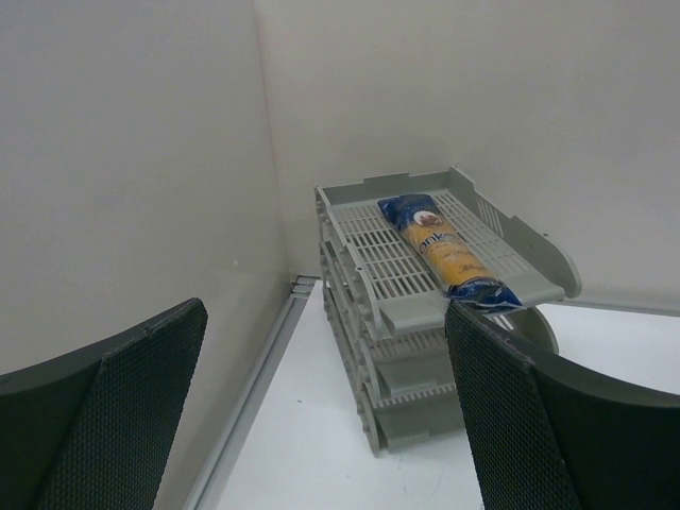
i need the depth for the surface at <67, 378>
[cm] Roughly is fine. 8
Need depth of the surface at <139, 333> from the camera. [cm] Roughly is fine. 11
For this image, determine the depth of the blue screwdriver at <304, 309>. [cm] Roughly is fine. No blue screwdriver visible.
